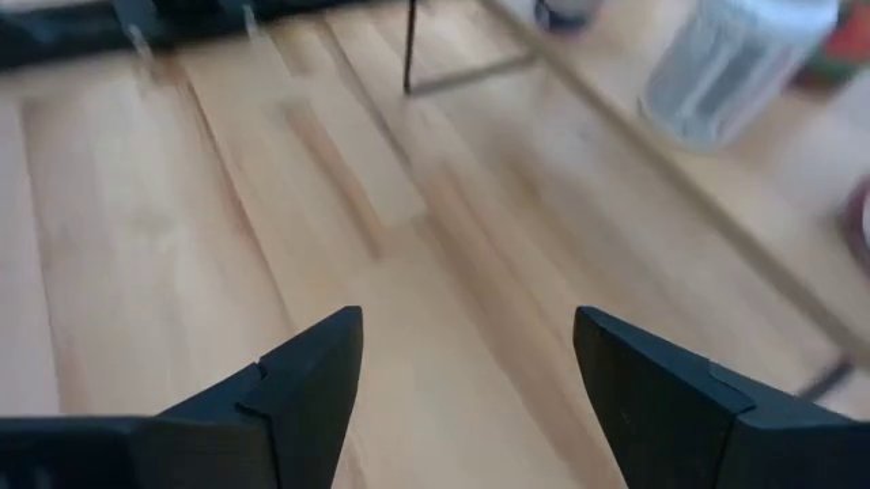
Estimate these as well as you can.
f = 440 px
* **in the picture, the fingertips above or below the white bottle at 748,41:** below
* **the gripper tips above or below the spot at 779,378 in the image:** above
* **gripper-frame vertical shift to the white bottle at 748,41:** up: 7 cm
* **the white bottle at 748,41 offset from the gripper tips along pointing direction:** 9 cm
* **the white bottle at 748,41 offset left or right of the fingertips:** right: 11 cm
